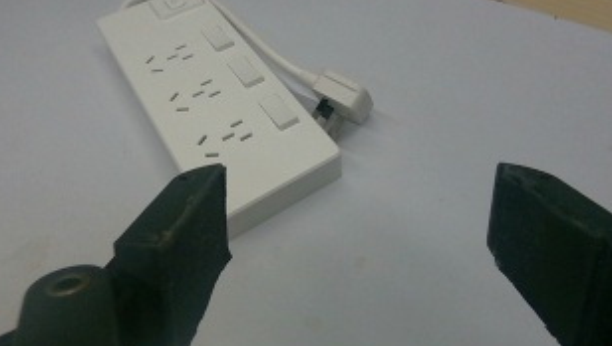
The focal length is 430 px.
| distance from the strip seen at (217, 98) to point (26, 64) | 7.2 inches |
